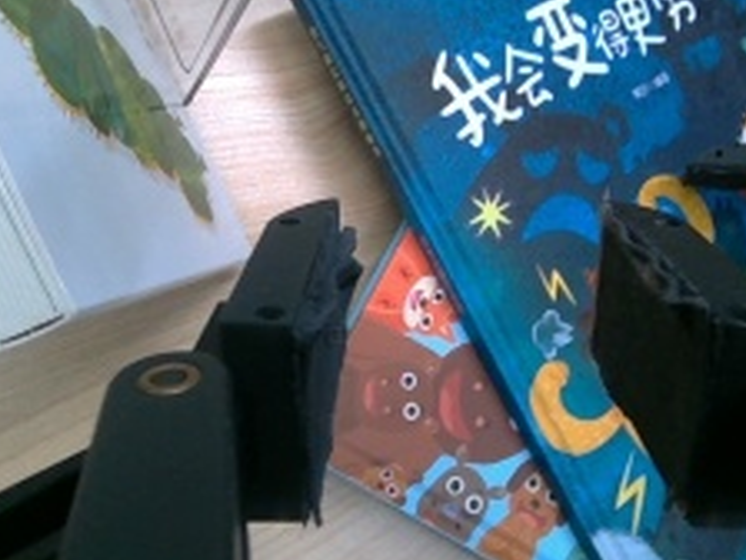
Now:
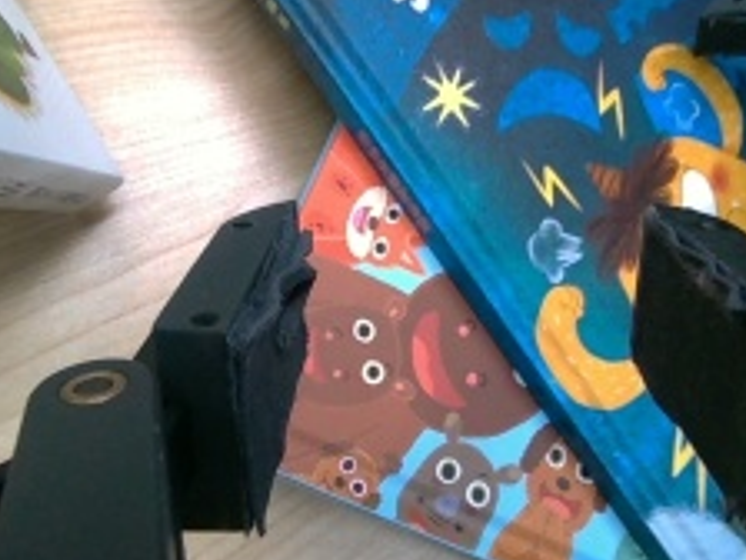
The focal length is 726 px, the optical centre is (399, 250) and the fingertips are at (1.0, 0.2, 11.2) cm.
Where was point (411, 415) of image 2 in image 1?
[434, 443]
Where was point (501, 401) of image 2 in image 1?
[498, 439]
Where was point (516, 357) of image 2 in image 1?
[513, 409]
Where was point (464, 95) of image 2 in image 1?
[500, 213]
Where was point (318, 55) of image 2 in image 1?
[398, 178]
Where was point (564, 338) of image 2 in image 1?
[550, 400]
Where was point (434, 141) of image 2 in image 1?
[474, 247]
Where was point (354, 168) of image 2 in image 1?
[415, 262]
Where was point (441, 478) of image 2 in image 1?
[449, 490]
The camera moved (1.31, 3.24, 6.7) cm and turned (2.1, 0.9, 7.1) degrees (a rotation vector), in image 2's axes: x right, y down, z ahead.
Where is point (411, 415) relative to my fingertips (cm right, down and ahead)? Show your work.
Match in image 1: (434, 443)
Lens distortion: small
Corrected for the turn = (434, 443) rotated by (-2.1, -0.9, -7.1) degrees = (448, 466)
Shift in y = 466 - 415 = 51 px
Pixels from centre = 466 - 250 = 216 px
Depth = (focal length · move down - pixels from centre · move ahead) / shift = (726 · 3.24 - 216 · 6.7) / 51 = (2352.24 - 1447.2) / 51 = 905.04 / 51 = 17.7 cm
Right of the camera = (x - centre x) · depth / focal length = (411 - 399) · 17.7 / 726 = 0.3 cm
Down from the camera = (y - centre y) · depth / focal length = (415 - 250) · 17.7 / 726 = 4.0 cm
From the fingertips = (right, down, depth) - fingertips = (0.3, 4.0, 17.7) - (1.0, 0.2, 11.2) = (-0.7, 3.8, 6.5) cm
Between the fingers? no
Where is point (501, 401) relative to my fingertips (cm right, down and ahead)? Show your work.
Match in image 1: (498, 439)
Lens distortion: small
Corrected for the turn = (498, 439) rotated by (-2.1, -0.9, -7.1) degrees = (512, 454)
Shift in y = 454 - 401 = 53 px
Pixels from centre = 454 - 250 = 204 px
Depth = (focal length · move down - pixels from centre · move ahead) / shift = (726 · 3.24 - 204 · 6.7) / 53 = (2352.24 - 1366.8) / 53 = 985.44 / 53 = 18.6 cm
Right of the camera = (x - centre x) · depth / focal length = (501 - 399) · 18.6 / 726 = 2.6 cm
Down from the camera = (y - centre y) · depth / focal length = (401 - 250) · 18.6 / 726 = 3.9 cm
From the fingertips = (right, down, depth) - fingertips = (2.6, 3.9, 18.6) - (1.0, 0.2, 11.2) = (1.6, 3.7, 7.4) cm
Between the fingers? no
